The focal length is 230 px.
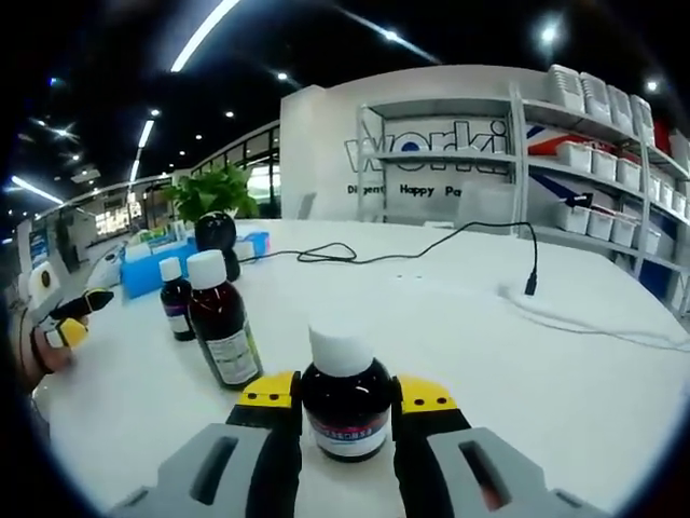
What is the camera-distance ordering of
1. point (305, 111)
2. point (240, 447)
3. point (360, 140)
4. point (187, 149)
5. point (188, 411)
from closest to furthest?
point (240, 447) < point (188, 411) < point (360, 140) < point (305, 111) < point (187, 149)

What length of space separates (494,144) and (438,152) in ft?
2.485

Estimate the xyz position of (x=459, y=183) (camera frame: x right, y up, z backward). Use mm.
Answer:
(1134, 889, -2149)

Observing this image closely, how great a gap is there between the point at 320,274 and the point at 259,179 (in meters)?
4.758

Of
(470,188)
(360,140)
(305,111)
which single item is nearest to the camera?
(470,188)

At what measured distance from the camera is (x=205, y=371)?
0.573 feet

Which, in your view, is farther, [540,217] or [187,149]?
[187,149]

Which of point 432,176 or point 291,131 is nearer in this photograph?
point 432,176

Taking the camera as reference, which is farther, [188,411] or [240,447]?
[188,411]

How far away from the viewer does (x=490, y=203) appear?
4.571 feet

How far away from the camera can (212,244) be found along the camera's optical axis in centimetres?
36.0

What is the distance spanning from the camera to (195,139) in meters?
3.825

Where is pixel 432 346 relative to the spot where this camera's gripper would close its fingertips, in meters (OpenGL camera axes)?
(0.069, -0.026, -0.085)

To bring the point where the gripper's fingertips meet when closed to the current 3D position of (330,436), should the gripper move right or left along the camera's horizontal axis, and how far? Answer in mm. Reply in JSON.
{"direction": "left", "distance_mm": 23}

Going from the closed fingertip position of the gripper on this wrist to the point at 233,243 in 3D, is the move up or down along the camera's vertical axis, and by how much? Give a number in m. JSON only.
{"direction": "up", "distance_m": 0.100}

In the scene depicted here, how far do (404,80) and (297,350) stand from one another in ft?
9.929

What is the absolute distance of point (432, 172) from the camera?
226.7 centimetres

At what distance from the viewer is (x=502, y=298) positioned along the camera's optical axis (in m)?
0.292

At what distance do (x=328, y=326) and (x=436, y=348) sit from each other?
16.5 cm

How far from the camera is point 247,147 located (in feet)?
14.169

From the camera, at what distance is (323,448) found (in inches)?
3.92

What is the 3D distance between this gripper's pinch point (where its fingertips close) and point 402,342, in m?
0.107

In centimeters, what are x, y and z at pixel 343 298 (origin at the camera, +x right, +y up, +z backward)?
(-1.5, -4.6, -32.8)

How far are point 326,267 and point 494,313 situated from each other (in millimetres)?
321

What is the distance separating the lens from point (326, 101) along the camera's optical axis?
8.689 feet

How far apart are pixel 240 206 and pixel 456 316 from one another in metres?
0.787

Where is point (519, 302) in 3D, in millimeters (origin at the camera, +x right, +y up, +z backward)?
(239, -52, -265)
